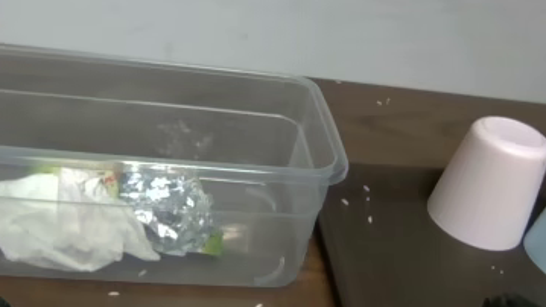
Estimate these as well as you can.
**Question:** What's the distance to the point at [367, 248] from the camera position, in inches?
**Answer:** roughly 14.3in

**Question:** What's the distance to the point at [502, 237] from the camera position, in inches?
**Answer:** roughly 15.0in

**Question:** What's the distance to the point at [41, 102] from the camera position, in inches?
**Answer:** roughly 13.9in

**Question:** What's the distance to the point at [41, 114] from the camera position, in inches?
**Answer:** roughly 14.1in

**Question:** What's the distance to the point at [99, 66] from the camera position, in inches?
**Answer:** roughly 13.6in

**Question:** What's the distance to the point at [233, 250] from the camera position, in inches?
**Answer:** roughly 11.7in

